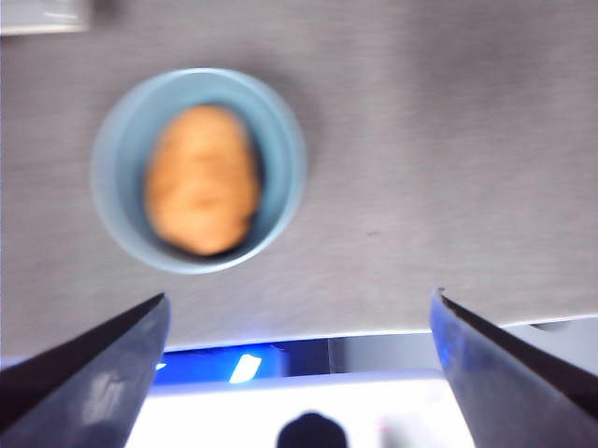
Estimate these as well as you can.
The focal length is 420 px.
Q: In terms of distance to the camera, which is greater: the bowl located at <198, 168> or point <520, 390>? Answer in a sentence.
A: The bowl located at <198, 168> is farther.
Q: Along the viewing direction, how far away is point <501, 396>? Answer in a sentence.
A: It's 8.8 centimetres away.
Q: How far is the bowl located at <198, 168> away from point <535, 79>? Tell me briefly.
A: Approximately 24.3 centimetres.
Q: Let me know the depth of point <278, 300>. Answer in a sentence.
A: It's about 30.7 centimetres away.
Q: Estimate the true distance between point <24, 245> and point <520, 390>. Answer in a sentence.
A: The distance is about 34.0 centimetres.
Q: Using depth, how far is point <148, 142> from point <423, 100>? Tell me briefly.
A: About 19.3 centimetres.
